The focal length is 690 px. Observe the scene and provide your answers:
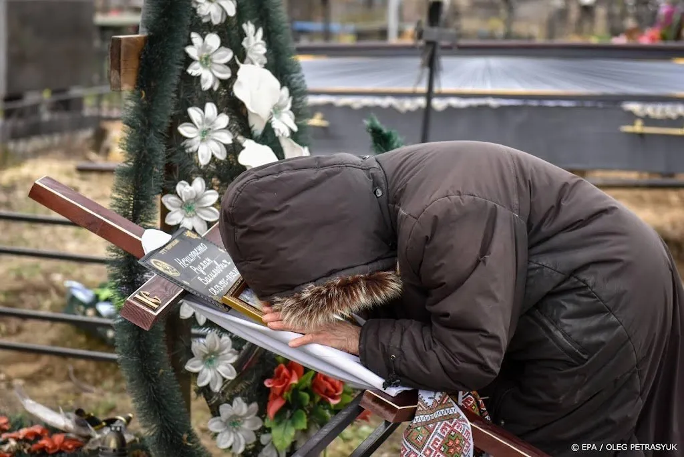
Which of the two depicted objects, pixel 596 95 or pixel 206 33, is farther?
pixel 596 95

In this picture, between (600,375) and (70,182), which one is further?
(70,182)

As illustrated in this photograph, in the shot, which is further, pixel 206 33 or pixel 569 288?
pixel 206 33

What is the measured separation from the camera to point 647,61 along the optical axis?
207 inches

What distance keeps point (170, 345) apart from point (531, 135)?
3519mm

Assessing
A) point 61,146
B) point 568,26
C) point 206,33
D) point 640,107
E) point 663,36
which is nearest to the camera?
point 206,33

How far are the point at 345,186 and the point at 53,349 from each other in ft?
7.43

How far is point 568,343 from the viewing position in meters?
1.50

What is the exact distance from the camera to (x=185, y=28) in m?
2.01

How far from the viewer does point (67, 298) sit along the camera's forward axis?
391cm

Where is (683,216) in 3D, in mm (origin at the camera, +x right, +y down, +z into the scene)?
(3374, -122, 6816)

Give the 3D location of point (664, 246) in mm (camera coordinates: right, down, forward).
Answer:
(775, 44, 1657)

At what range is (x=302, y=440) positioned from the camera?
2150mm

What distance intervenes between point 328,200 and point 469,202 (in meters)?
0.28

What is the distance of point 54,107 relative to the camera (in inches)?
347

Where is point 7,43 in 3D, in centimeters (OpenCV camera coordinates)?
(-361, -200, 744)

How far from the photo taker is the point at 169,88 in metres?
1.97

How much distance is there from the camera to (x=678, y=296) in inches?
64.3

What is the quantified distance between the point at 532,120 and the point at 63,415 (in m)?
3.71

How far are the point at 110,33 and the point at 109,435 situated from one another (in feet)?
34.0

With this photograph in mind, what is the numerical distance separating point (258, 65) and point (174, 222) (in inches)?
23.1

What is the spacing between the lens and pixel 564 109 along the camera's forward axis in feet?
16.0

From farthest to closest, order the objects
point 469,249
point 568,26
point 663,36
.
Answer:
point 568,26 > point 663,36 > point 469,249
